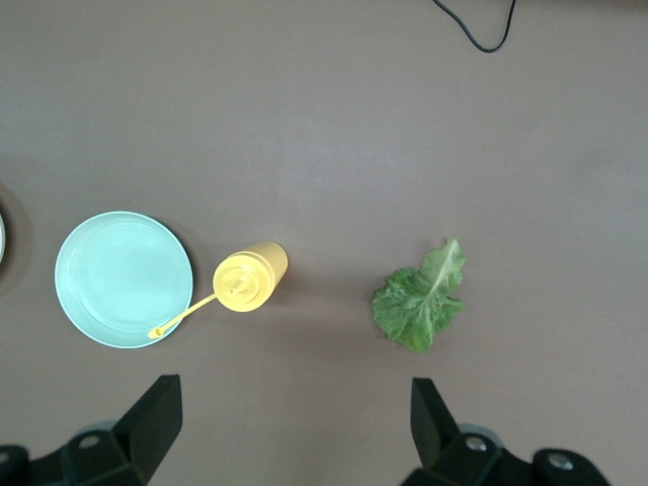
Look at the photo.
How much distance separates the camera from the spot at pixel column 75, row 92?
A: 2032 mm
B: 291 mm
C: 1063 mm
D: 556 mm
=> D: 556 mm
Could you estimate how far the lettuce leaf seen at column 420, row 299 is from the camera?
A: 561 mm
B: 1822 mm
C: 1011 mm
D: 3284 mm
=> A: 561 mm
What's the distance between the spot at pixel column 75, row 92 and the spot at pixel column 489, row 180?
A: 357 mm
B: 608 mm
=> B: 608 mm
